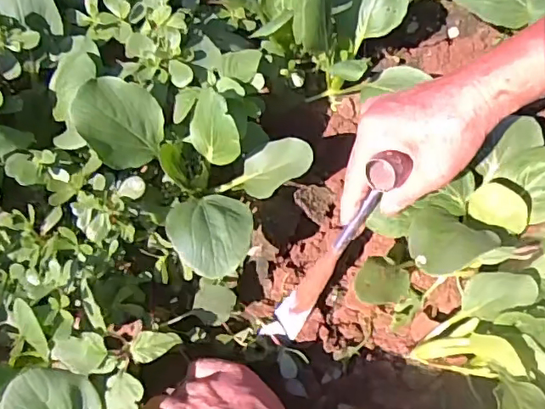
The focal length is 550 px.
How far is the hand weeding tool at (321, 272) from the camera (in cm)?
40.7
